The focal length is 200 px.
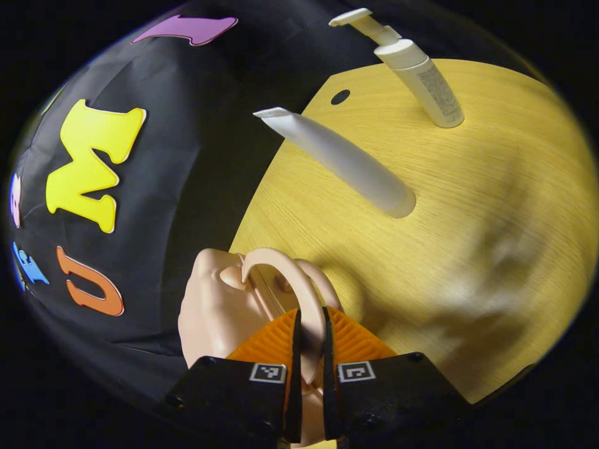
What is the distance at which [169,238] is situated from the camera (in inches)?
14.03

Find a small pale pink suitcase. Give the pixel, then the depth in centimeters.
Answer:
(215, 305), 12.7 centimeters

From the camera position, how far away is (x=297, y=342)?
8.5 centimetres

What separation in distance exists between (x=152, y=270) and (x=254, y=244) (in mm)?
279

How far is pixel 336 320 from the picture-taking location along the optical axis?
0.103m

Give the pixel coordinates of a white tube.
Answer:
[340, 162]

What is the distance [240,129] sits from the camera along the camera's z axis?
333mm

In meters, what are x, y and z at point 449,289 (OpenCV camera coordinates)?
(0.114, 0.057, 0.112)

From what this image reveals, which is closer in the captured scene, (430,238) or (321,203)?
(430,238)

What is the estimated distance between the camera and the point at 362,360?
65 mm

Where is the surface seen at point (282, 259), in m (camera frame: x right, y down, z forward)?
(-0.011, 0.025, 0.126)

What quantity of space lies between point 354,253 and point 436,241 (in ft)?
0.273

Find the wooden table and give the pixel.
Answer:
[477,206]

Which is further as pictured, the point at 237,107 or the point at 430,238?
the point at 237,107

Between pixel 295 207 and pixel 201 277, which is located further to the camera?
pixel 295 207

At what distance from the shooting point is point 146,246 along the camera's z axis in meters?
0.335

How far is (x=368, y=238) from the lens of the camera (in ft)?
0.607

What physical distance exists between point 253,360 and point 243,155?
0.384 metres

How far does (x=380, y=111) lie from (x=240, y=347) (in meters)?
0.313

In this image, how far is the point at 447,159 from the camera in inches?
5.38

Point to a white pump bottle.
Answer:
(421, 75)
